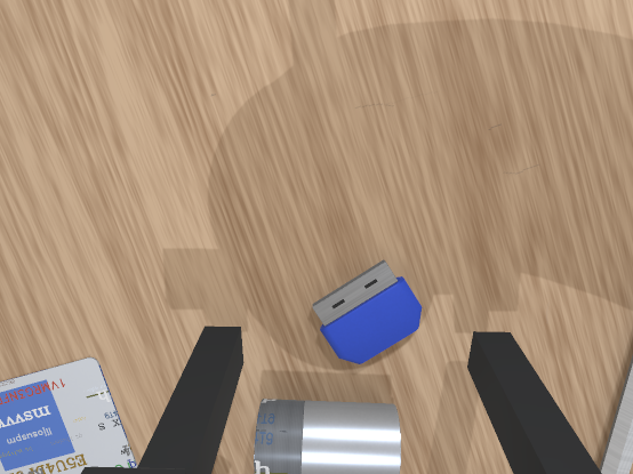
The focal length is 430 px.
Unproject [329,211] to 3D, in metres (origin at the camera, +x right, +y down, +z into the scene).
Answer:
(0.005, -0.009, 0.160)

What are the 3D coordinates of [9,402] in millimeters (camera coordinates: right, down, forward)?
(-119, 65, 171)

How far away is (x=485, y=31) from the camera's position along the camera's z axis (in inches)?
5.95

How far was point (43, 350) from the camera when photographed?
0.553ft

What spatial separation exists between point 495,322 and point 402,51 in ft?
0.349

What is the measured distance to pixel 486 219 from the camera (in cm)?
16.0

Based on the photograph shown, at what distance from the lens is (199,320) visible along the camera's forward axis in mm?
166

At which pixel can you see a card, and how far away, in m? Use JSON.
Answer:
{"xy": [37, 438], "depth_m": 0.173}

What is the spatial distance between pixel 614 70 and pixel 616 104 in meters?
0.012

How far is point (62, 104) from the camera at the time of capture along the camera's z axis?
0.156 m

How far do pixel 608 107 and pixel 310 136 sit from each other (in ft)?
0.354

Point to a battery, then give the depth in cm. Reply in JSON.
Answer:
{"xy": [327, 440], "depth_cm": 14.6}

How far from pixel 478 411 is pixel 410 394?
0.092 feet

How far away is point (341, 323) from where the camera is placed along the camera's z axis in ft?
0.513

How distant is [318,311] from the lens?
0.158 m

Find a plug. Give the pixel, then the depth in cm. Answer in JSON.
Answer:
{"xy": [368, 314], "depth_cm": 15.6}

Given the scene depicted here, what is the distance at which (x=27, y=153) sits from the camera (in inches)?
6.25
